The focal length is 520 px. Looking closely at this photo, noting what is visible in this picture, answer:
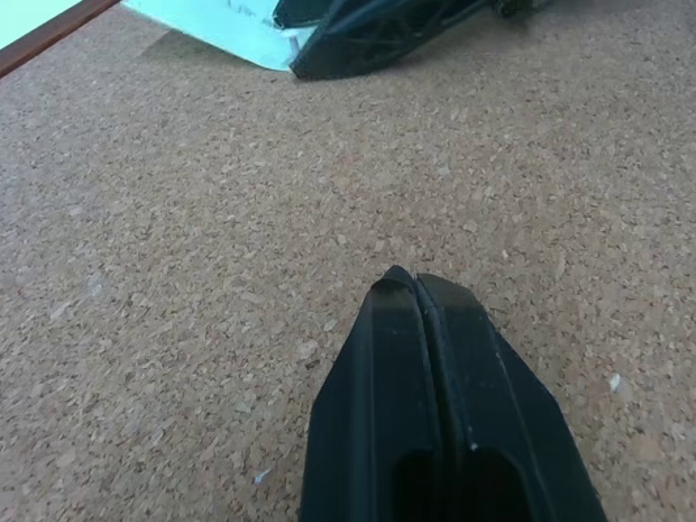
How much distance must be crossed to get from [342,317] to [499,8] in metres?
0.134

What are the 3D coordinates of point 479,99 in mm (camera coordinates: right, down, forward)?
(41, -50, 156)

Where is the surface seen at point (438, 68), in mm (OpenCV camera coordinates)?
(31, -65, 171)

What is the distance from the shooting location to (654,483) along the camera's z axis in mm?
80

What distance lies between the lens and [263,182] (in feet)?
0.472

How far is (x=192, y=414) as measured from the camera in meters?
0.100

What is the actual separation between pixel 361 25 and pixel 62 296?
0.116 meters

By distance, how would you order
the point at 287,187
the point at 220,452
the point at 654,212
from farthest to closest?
the point at 287,187 → the point at 654,212 → the point at 220,452

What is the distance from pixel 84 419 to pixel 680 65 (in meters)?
0.187

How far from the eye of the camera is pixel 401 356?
0.069m

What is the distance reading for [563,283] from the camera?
10.7cm

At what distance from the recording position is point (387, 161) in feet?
0.468

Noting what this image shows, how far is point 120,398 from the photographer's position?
105 millimetres

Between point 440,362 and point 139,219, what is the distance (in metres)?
0.102

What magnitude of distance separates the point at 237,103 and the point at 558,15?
0.122m

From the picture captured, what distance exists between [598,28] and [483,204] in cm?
10.0

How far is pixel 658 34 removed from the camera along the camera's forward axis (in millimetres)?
167

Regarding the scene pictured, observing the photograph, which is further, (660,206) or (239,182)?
(239,182)

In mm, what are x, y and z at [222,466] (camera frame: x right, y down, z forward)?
(-22, 36, 93)

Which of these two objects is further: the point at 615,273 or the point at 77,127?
the point at 77,127

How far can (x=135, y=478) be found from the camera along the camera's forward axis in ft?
0.308

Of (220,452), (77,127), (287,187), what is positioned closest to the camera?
(220,452)

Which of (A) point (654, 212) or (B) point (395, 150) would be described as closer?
(A) point (654, 212)
